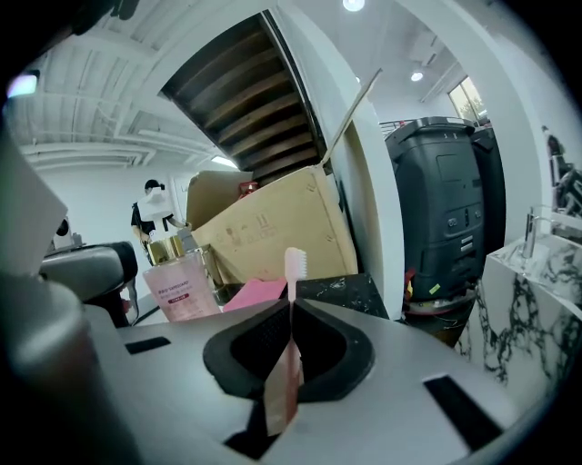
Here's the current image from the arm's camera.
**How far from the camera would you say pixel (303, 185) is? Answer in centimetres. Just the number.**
27.5

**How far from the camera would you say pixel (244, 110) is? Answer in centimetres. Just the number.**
125.9

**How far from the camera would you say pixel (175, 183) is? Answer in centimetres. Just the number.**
208.2

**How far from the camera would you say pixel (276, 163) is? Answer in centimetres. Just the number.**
205.3

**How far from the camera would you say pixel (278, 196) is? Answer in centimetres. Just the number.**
29.8

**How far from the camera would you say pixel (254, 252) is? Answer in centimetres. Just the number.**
38.1

